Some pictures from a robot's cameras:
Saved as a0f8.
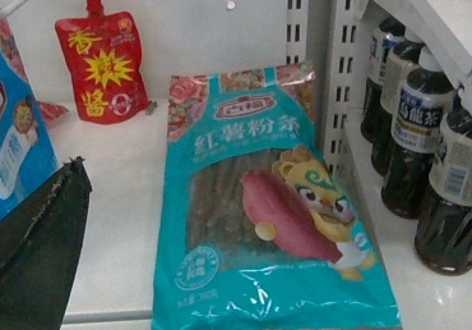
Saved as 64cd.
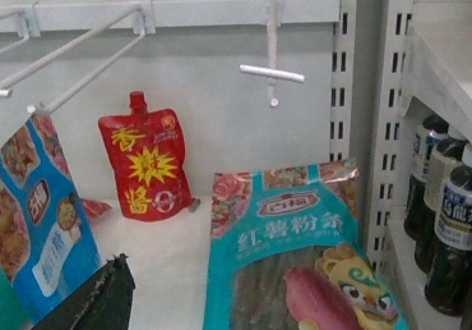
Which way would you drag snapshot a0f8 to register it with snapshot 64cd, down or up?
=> Down
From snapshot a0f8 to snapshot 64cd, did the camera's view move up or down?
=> Up
